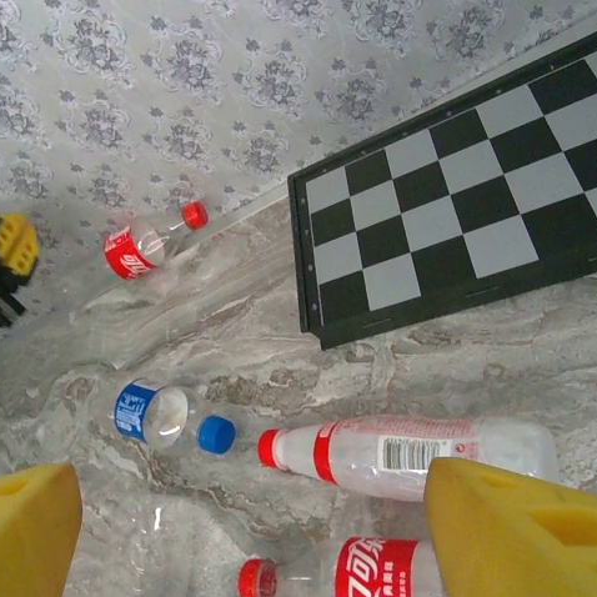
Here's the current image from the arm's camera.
### Which of the two, the plastic bottle at <377, 456> or the blue-labelled bottle at <164, 417>, is farther from the gripper's fingertips right now?
(1) the plastic bottle
(2) the blue-labelled bottle
2

### Which of the red cap at <259, 573> and the checkerboard at <508, 192> is the closer one to the gripper's fingertips?
(1) the checkerboard
(2) the red cap
2

